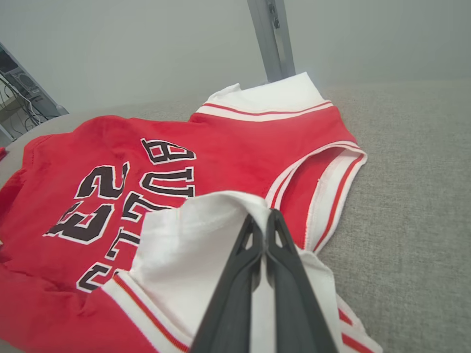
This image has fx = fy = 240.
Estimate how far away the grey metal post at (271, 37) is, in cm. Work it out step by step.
Actual span ≈ 7.1 cm
Endpoints: (257, 41), (289, 34)
Span in the image = √((289 - 257)² + (41 - 34)²) = 33 px
Distance from the camera = focal length × actual span / span in the image = 240 × 7.1 / 33 = 51.6 cm
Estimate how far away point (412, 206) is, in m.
0.153
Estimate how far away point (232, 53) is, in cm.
57.5
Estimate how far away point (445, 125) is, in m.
0.195
